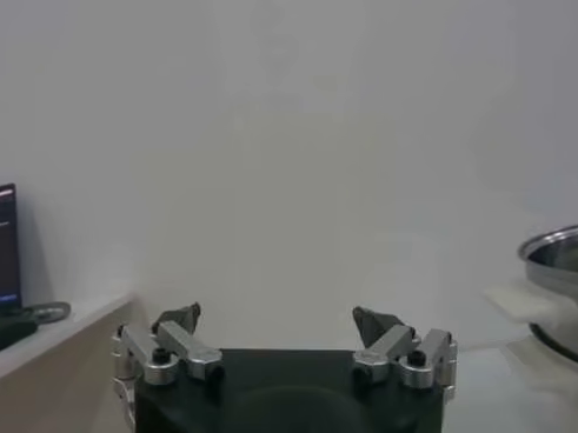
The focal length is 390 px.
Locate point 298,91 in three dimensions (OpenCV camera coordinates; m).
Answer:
(0.016, -0.221, 0.687)

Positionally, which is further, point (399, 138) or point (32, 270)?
point (32, 270)

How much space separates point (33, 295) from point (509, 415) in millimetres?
862

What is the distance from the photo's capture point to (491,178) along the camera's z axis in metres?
0.663

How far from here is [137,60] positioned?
0.713 meters

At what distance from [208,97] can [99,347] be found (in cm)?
55.2

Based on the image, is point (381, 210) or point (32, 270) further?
point (32, 270)

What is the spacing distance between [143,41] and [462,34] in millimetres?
562

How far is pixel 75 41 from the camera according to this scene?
722mm

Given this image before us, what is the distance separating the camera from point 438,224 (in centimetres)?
67.8

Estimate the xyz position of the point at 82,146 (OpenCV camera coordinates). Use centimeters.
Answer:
(-40.8, -13.9, 73.8)

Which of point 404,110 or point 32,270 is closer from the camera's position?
point 404,110

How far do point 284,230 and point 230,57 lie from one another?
32.8 centimetres

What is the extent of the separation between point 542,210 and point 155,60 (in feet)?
2.371

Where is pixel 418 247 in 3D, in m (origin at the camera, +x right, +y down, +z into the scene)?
(0.223, 0.054, 0.685)

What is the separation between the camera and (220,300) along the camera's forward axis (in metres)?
0.732

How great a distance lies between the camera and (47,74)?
2.407ft

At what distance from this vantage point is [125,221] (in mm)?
742

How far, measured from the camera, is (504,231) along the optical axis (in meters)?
0.669

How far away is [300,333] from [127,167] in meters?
0.457

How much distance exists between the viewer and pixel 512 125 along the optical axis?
2.143 feet
